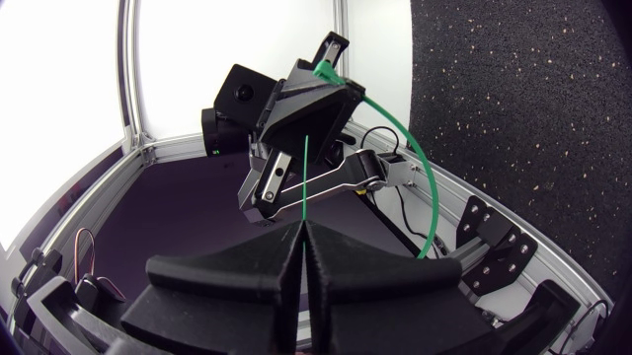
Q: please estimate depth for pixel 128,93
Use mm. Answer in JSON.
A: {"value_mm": 548}
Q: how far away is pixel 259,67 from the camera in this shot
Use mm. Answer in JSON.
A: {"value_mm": 699}
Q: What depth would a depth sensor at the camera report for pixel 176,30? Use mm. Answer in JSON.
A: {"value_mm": 556}
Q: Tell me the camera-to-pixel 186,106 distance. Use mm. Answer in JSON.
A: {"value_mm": 674}
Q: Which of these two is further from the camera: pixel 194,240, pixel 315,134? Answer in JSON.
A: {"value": "pixel 194,240"}
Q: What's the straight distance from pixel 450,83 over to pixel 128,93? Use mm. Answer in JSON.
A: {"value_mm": 894}
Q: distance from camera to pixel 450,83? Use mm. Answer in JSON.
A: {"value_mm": 335}
